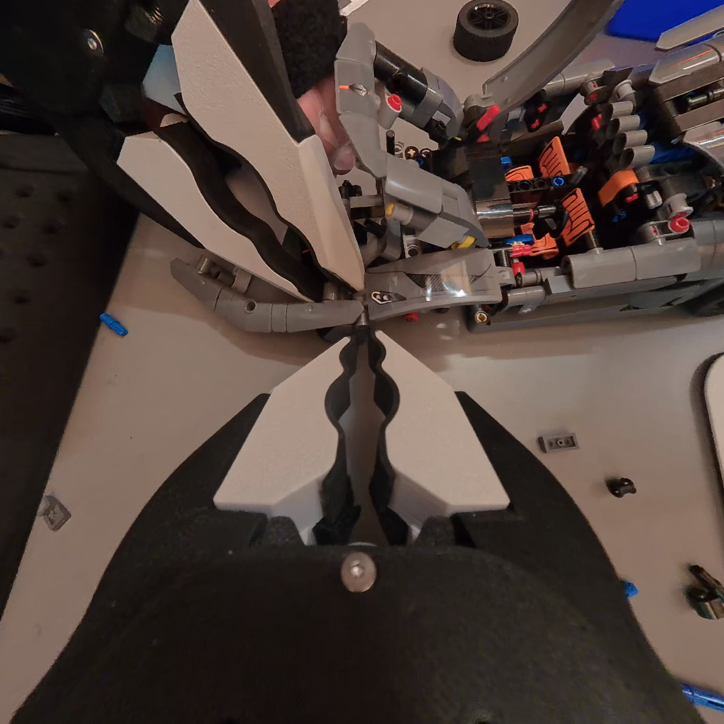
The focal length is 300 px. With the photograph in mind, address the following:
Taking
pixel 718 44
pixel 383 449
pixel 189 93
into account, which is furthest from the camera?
pixel 718 44

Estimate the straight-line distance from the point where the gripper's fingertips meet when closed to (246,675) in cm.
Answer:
12.7

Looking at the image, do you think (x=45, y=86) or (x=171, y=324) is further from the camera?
(x=171, y=324)

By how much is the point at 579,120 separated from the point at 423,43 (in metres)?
0.160

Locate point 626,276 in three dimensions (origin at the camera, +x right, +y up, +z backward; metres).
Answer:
(0.108, 0.035, -0.124)

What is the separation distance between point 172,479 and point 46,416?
14.3cm

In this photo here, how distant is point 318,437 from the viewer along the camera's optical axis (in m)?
0.079

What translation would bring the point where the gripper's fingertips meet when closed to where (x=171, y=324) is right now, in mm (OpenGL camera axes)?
(-110, 7, -22)

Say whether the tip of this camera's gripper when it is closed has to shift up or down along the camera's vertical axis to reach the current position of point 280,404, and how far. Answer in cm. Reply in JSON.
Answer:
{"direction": "down", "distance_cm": 2.7}

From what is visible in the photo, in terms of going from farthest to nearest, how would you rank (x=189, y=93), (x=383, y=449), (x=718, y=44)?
(x=718, y=44), (x=189, y=93), (x=383, y=449)

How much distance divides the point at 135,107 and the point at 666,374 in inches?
10.39

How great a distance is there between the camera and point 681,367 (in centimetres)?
16.0

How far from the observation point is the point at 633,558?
0.448 feet

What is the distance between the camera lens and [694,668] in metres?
0.125

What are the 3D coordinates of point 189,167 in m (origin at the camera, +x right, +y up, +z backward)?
(-0.064, 0.072, -0.112)

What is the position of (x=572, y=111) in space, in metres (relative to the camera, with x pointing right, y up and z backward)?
(0.140, 0.167, -0.202)

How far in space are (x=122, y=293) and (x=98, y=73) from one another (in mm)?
114

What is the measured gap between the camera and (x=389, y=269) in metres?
0.134

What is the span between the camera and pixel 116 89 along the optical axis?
0.334 ft

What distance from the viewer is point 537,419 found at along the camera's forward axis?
0.508ft

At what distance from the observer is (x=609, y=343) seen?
16.4 cm

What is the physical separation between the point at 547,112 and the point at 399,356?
0.152 metres

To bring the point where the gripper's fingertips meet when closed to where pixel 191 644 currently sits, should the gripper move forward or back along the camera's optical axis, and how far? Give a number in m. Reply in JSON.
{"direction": "back", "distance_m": 0.111}

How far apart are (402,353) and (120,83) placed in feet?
0.434

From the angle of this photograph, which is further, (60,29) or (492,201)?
(492,201)

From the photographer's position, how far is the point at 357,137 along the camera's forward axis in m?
0.099
